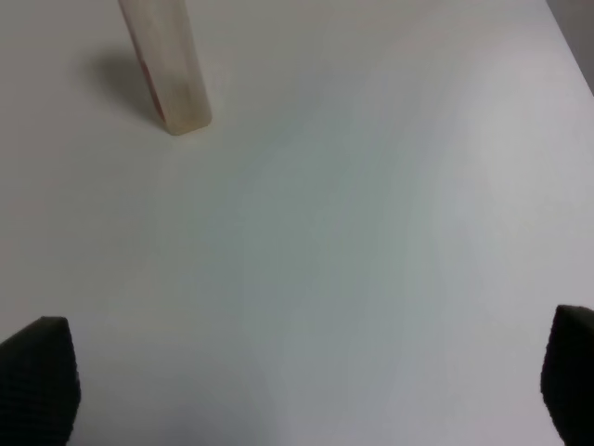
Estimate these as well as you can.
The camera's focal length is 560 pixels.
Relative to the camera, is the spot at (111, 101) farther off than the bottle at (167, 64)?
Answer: Yes
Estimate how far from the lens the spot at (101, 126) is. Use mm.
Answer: Somewhere near 537 mm.
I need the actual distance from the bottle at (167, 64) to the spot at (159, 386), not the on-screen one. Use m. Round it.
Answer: Best guess: 0.24 m.
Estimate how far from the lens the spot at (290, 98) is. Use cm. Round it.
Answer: Looks like 56 cm.
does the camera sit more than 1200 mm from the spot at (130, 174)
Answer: No
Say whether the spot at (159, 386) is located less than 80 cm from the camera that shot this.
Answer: Yes
